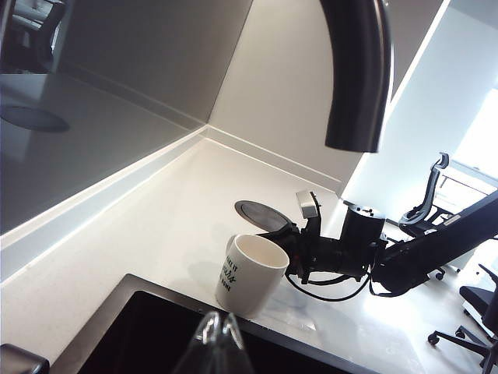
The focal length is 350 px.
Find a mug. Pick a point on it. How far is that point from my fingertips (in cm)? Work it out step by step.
Where the fingertips would meet: at (221, 329), depth ≈ 9.5 cm
Mug: at (250, 274), depth ≈ 46.6 cm
Ahead = object depth − fingertip depth = 46.6 − 9.5 = 37.1 cm
Right of the fingertips ≈ 0.3 cm
Down from the fingertips ≈ 7.6 cm
Distance = √(ahead² + right² + down²) = √(37.1² + 0.3² + 7.6²) = 37.9 cm
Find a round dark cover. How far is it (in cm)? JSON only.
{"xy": [261, 213], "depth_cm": 88.1}
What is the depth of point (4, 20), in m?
0.28
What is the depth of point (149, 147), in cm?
78.6
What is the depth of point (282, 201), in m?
1.03
